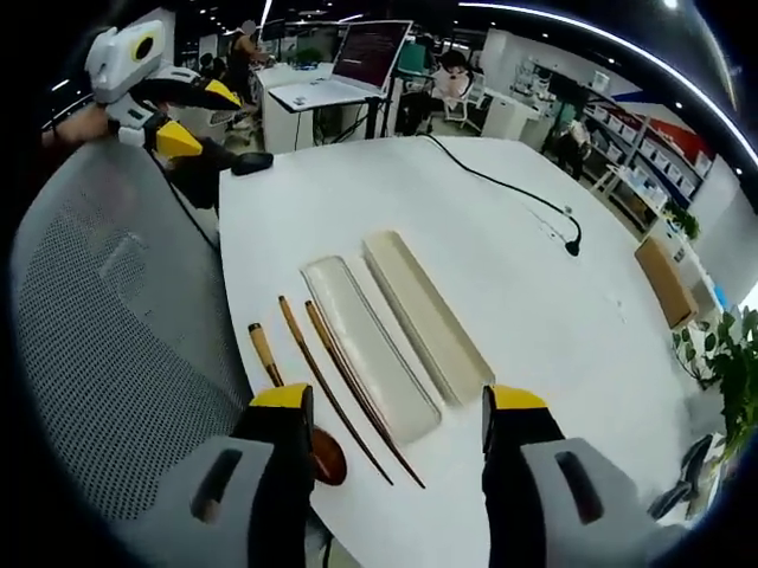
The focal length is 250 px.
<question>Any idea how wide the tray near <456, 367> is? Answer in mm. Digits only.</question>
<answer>56</answer>
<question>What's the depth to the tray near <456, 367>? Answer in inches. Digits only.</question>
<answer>9.7</answer>
